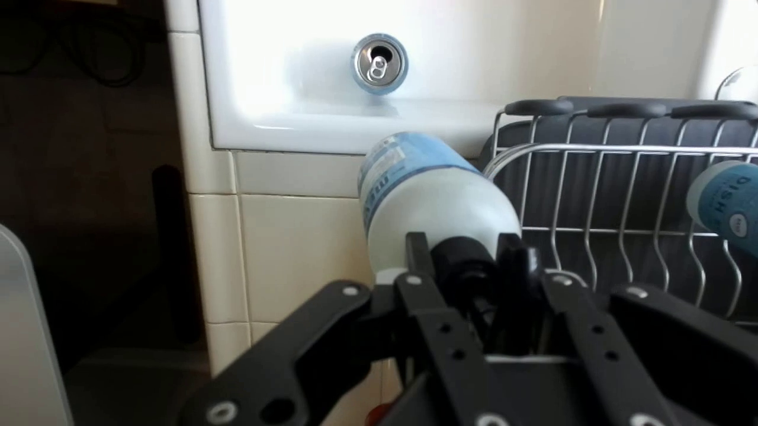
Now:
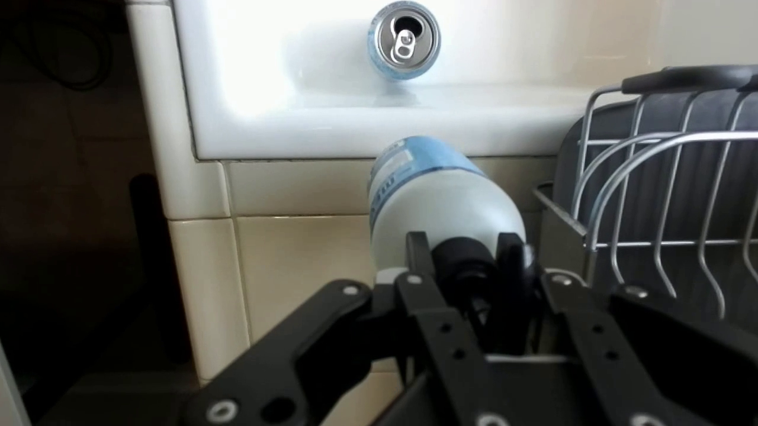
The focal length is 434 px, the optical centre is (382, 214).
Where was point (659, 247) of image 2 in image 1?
[555, 232]
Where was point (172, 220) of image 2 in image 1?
[191, 193]
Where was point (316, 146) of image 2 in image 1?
[302, 142]
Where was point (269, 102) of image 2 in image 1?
[269, 108]
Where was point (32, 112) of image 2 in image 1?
[70, 104]
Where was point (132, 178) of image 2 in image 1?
[155, 168]
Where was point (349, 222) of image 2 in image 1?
[325, 202]
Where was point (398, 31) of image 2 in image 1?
[373, 56]
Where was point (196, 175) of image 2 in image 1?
[211, 160]
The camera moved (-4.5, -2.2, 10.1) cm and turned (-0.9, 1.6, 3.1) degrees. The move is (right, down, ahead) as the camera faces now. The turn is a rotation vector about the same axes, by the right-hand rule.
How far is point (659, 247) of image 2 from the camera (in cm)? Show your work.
In image 1: (555, 232)
Lens distortion: small
Without the rotation = (555, 232) rotated by (0.9, -1.6, -3.1) degrees = (542, 216)
Disparity in x = 542 - 659 = -117 px
Pixels from centre = 542 - 382 = 160 px
Depth = (focal length × move right - pixels from centre × move ahead) / disparity = (434 × (-4.5) - 160 × 10.1) / (-117) = (-1953 - 1616) / (-117) = -3569 / (-117) = 30.5 cm
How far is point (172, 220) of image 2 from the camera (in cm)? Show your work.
In image 1: (191, 193)
Lens distortion: small
Without the rotation = (191, 193) rotated by (0.9, -1.6, -3.1) degrees = (175, 197)
Disparity in y = 197 - 220 = -23 px
Pixels from centre = 197 - 214 = -17 px
Depth = (focal length × move down - pixels from centre × move ahead) / disparity = (434 × (-2.2) - (-17) × 10.1) / (-23) = (-954.8 - (-171.7)) / (-23) = -783.1 / (-23) = 34.0 cm
